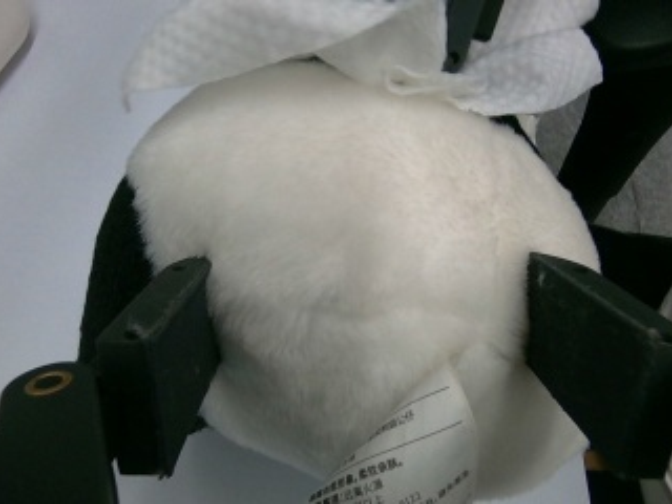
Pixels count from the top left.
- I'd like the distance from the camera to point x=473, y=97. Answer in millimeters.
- It's about 103 mm away.
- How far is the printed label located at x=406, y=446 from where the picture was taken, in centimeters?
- It's about 7.6 cm away.
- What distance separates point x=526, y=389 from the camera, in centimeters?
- About 9.4 cm from the camera.
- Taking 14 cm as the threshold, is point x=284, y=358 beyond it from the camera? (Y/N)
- N.
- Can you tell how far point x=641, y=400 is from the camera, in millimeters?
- The camera is 64 mm from point x=641, y=400.
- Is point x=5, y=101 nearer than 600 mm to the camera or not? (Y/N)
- Y.
